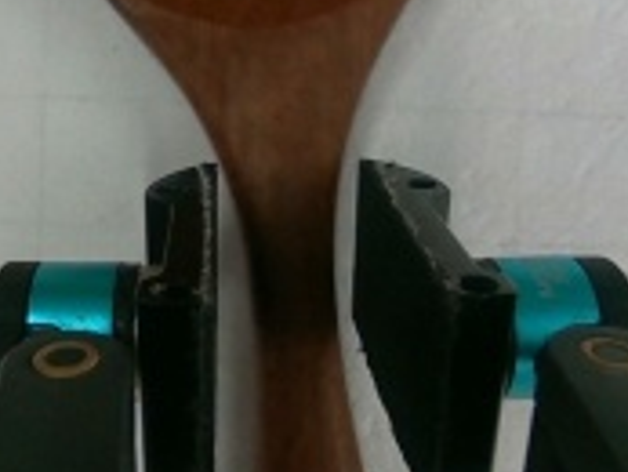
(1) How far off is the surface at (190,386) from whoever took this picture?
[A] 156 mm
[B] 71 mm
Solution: B
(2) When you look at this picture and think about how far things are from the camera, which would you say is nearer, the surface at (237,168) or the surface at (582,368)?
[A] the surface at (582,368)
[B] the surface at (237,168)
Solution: A
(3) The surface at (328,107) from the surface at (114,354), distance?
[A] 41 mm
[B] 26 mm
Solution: A
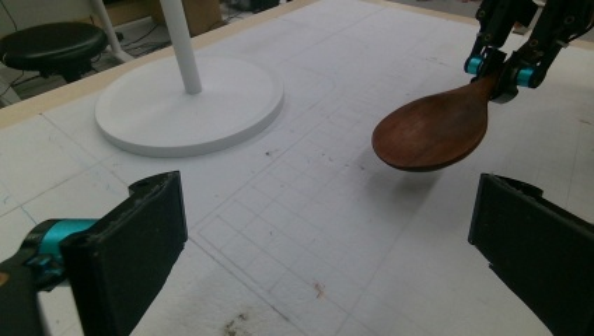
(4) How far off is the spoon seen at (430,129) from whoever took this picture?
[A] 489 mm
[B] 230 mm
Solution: B
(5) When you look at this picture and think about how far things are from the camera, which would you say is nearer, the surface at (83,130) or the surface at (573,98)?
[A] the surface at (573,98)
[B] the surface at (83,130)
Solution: B
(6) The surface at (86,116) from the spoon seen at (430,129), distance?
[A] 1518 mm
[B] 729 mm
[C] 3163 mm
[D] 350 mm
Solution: D
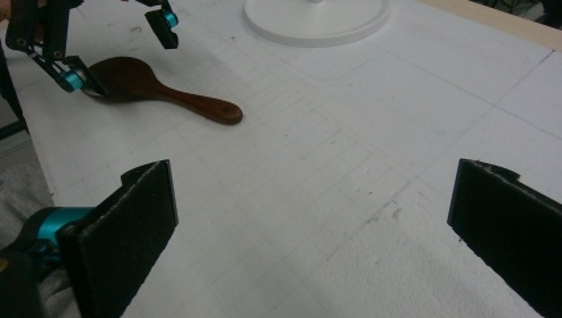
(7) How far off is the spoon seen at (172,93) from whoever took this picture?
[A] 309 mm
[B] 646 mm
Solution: A
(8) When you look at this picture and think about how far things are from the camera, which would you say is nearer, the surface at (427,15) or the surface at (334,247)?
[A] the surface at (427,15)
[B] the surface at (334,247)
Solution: B
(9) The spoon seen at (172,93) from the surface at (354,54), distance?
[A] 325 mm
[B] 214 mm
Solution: B
